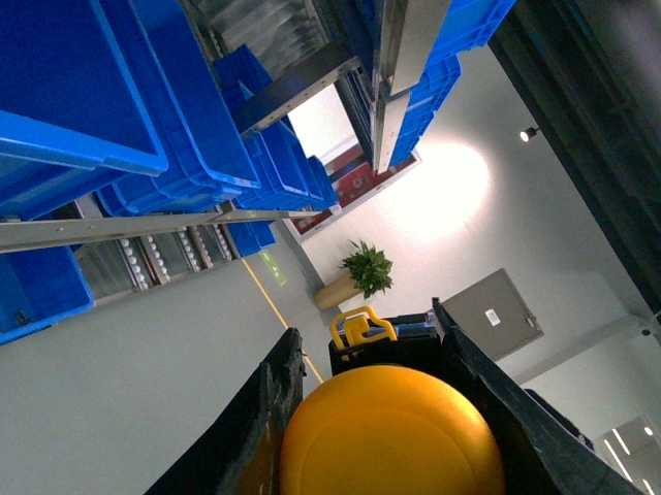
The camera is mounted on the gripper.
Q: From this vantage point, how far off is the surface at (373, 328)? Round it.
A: around 4 inches
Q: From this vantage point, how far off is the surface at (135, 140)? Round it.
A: around 15 inches
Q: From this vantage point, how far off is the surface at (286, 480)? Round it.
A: around 3 inches
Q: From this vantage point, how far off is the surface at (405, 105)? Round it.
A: around 41 inches
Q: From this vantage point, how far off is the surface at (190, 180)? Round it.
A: around 21 inches
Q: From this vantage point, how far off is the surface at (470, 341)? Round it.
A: around 3 inches
